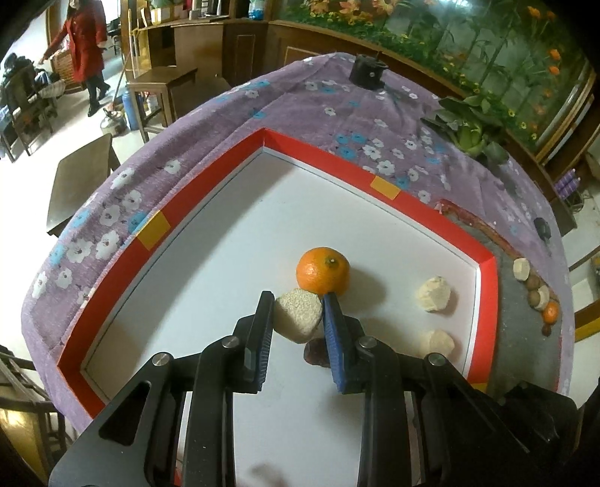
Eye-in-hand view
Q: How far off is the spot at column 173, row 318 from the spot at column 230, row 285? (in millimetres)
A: About 45 millimetres apart.
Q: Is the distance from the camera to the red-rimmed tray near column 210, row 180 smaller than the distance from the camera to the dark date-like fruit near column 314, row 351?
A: no
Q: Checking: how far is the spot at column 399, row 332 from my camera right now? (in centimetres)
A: Somewhere near 14.4 centimetres.
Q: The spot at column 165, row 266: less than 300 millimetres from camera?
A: yes
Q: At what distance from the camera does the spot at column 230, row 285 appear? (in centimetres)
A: That's 14.5 centimetres.
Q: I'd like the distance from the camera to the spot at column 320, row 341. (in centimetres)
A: 12.4 centimetres from the camera.
